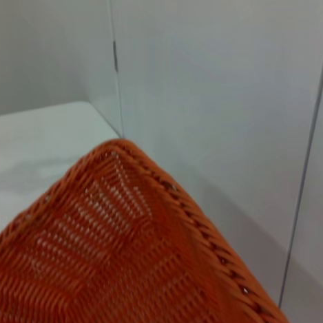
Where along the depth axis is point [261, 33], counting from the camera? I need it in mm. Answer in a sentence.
The distance from the camera to point [261, 33] is 292mm.
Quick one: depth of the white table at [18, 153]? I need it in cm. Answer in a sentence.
The white table at [18, 153] lies at roughly 66.3cm from the camera.
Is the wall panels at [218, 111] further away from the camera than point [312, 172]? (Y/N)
Y
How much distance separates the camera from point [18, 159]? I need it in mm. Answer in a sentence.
The z-distance from the camera to point [18, 159] is 647mm.
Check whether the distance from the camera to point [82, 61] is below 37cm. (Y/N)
N
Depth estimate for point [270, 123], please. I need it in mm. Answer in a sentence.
Seen from the camera, point [270, 123] lies at a depth of 308mm.
